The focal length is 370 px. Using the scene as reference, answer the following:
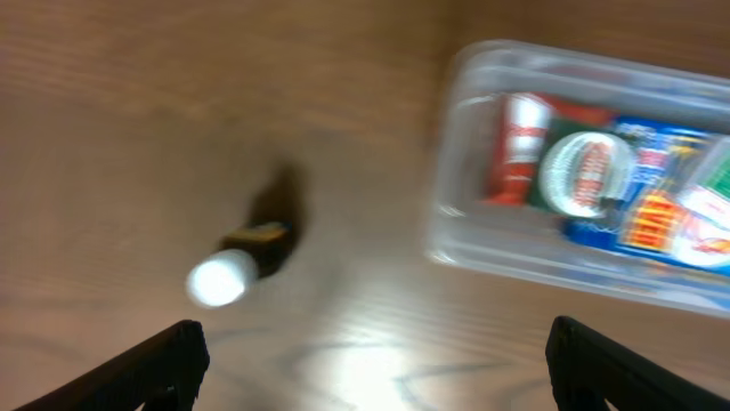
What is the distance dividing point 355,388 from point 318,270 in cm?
12.1

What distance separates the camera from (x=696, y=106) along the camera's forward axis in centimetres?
30.0

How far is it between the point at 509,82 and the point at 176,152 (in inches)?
11.45

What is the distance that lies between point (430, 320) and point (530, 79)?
0.736ft

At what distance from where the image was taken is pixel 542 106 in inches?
10.40

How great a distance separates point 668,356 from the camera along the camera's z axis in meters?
0.333

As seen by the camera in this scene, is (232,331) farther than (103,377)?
Yes

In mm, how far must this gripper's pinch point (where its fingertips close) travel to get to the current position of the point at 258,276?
171

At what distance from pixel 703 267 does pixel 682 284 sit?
1.68 inches

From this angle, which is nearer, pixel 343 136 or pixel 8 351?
pixel 343 136

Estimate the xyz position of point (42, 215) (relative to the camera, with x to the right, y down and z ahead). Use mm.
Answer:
(-300, 8, 338)

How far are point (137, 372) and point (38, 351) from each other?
416 millimetres

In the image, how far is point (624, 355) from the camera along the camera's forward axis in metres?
0.071

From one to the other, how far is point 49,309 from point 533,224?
0.457 m

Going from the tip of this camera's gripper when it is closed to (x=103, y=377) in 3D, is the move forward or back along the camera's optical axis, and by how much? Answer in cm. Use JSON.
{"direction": "back", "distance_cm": 3.2}

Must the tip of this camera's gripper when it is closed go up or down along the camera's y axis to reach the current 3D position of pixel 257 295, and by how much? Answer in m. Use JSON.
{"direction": "down", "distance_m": 0.048}

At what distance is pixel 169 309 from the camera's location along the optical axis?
34.6 centimetres

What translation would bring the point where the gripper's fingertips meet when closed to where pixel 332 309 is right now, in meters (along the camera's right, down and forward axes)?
(-0.032, 0.061, 0.244)

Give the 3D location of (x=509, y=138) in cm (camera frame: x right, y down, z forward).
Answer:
(10.4, -5.0, 27.2)

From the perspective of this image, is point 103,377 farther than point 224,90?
No

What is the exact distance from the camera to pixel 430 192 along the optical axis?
1.049 feet

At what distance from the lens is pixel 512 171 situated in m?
0.272

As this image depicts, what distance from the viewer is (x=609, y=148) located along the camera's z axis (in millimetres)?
246

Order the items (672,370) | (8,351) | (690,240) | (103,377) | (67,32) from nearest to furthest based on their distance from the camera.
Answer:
(103,377)
(690,240)
(67,32)
(672,370)
(8,351)

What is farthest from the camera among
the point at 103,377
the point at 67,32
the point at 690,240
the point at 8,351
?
the point at 8,351

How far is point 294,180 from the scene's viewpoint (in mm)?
324

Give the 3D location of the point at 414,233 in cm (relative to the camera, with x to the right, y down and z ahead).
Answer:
(4.1, 2.4, 32.6)
